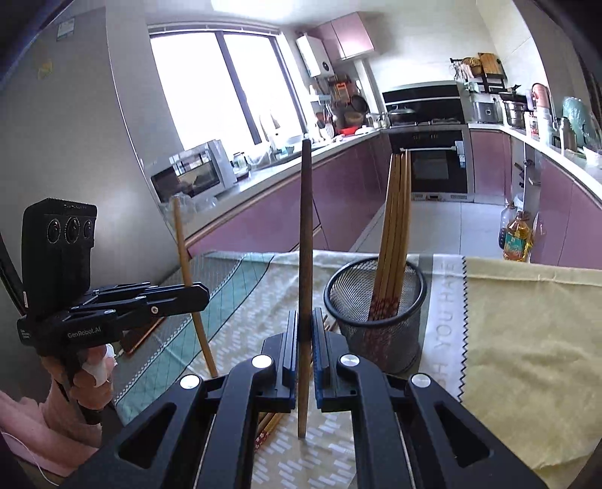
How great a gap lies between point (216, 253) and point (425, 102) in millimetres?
2516

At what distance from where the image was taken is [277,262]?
0.440 metres

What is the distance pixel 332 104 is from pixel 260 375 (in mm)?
2721

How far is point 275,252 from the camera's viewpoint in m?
1.036

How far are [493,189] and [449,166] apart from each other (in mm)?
507

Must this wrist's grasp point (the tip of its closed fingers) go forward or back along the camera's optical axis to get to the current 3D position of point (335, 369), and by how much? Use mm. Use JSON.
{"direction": "back", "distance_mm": 52}

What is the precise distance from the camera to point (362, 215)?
176.8 cm

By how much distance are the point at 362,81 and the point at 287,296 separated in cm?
282.4

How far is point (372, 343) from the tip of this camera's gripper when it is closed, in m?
0.077

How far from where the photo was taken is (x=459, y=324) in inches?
8.54

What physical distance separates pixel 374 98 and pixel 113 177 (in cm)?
271.7

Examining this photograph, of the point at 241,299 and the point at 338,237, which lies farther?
the point at 338,237

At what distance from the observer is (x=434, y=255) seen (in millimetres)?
309

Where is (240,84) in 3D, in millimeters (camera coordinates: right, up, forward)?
(-510, 1451, 1449)

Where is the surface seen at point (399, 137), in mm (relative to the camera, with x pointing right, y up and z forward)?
(942, 1190, 1868)

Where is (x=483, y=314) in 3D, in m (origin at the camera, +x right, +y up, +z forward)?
(0.218, -0.065, 0.209)

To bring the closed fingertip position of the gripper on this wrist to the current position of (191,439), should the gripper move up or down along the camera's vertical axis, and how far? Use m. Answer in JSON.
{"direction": "down", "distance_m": 0.017}

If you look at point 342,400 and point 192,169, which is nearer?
point 342,400

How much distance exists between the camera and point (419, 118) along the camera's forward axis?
1.825 m

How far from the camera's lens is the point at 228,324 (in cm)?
35.2

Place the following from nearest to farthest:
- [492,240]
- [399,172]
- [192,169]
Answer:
1. [399,172]
2. [192,169]
3. [492,240]

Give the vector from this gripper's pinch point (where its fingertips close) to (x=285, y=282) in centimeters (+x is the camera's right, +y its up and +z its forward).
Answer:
(-3.0, -0.1, 26.4)

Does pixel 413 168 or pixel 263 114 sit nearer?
pixel 263 114

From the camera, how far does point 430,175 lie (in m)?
1.926

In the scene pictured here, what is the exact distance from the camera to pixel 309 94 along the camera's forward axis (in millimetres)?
1899

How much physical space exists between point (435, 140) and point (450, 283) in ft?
6.852

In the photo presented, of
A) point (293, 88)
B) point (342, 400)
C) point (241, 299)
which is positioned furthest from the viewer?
point (293, 88)
